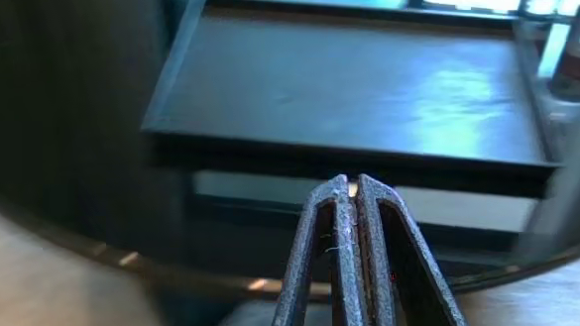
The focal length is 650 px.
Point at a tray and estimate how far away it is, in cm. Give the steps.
Pixel: (311, 91)
Edge pixels: (159, 78), (538, 109)
Size in pixels = sqrt((538 - 159)**2 + (109 - 78)**2) = 380 px
Physical size ~ 36.1 cm
Distance from the camera = focal length * physical size / size in pixels = 650 * 36.1 / 380 = 61.8 cm
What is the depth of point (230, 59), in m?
0.648
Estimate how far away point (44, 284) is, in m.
0.999
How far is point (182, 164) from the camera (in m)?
0.547
